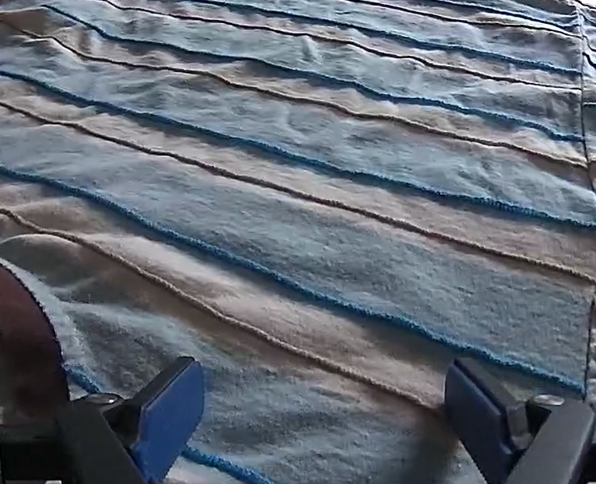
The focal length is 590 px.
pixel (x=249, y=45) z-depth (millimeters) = 320
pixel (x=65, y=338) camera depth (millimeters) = 172
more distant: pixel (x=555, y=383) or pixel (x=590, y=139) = pixel (x=590, y=139)
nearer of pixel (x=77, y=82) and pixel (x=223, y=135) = pixel (x=223, y=135)
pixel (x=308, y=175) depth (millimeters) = 233
